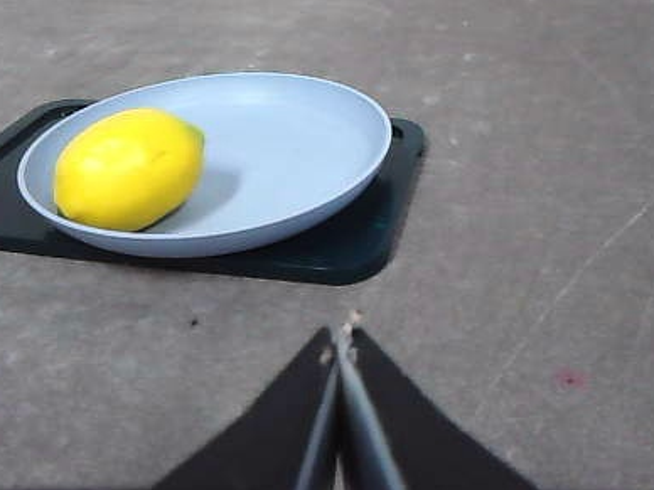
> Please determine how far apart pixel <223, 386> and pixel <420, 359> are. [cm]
approx. 8.0 cm
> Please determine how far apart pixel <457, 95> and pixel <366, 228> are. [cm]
approx. 18.3 cm
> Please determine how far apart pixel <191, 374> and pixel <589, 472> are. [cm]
approx. 15.4 cm
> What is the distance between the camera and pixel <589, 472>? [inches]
approx. 10.2 in
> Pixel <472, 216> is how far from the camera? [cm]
approx. 39.2 cm
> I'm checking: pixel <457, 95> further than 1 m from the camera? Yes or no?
no
